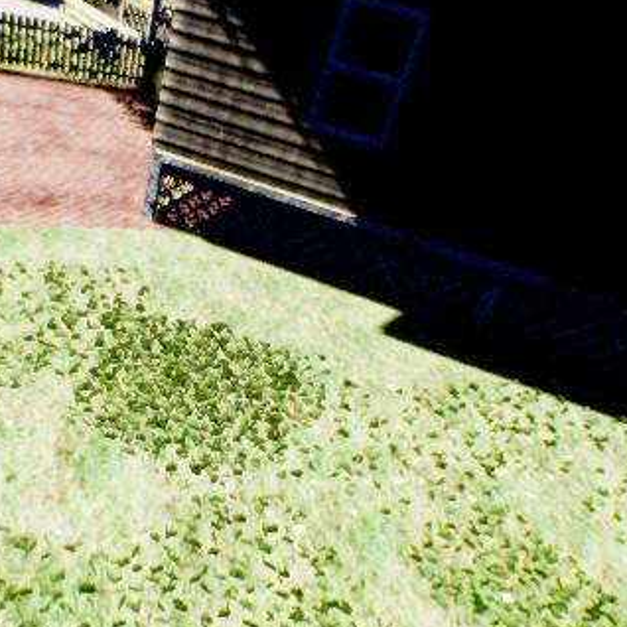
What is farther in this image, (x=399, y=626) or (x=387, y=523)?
(x=387, y=523)

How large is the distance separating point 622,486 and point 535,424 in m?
0.99

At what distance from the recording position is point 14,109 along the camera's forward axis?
41.7ft

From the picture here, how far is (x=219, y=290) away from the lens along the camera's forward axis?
8116mm

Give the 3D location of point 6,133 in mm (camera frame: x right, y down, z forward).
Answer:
(-5721, -3361, 11212)

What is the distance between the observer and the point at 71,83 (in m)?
16.0

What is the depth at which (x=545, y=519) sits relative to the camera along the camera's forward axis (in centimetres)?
602

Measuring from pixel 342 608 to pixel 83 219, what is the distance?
662cm

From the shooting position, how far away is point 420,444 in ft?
21.2

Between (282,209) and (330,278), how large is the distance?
120 cm

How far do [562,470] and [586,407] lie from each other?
1569 mm

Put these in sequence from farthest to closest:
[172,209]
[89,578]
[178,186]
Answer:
[172,209] → [178,186] → [89,578]

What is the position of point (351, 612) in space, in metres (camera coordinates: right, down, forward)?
(0.25, 2.08, 4.35)

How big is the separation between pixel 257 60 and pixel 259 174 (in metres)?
1.44

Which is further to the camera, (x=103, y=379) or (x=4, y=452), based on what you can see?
(x=103, y=379)

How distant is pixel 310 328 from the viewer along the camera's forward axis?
7.96 m

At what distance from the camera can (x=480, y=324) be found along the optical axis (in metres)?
9.10

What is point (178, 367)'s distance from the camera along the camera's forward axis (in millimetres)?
6186

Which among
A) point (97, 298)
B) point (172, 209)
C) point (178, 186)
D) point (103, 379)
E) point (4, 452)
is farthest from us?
point (172, 209)

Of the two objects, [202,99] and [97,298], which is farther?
[202,99]

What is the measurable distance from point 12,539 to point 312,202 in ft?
20.1

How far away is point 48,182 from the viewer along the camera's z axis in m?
9.66

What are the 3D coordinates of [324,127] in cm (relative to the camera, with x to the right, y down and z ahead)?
(8, -240, 852)
